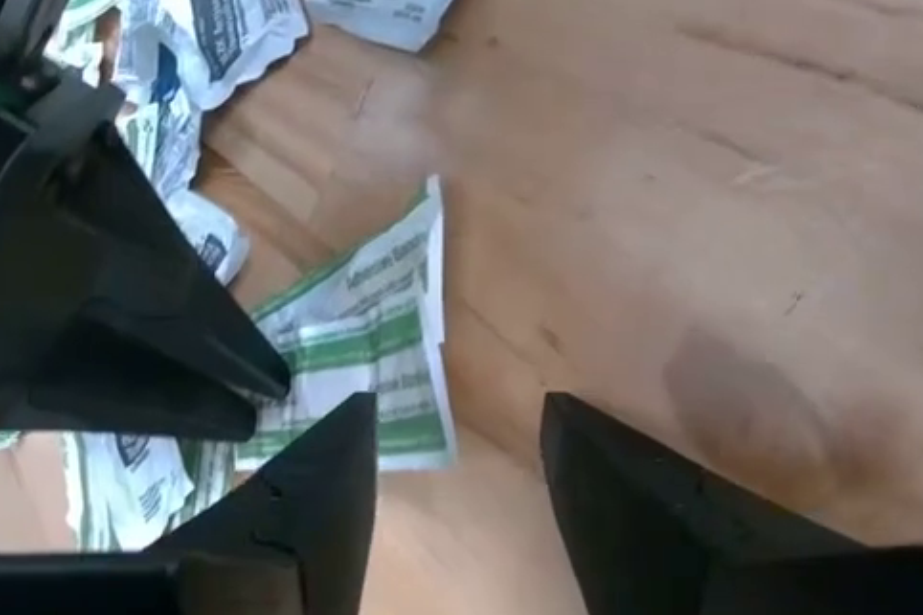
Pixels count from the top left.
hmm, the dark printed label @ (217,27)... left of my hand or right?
It's left for the dark printed label @ (217,27).

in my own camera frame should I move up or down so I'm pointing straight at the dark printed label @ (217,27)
The gripper should go up.

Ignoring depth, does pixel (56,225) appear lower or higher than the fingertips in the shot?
Pixel (56,225) is higher in the shot.

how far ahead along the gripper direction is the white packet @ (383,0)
Around 6 cm forward.

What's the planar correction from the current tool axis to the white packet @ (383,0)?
You'd go 2 cm to the left and 7 cm up.

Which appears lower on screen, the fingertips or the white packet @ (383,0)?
In the image, the fingertips appear lower than the white packet @ (383,0).

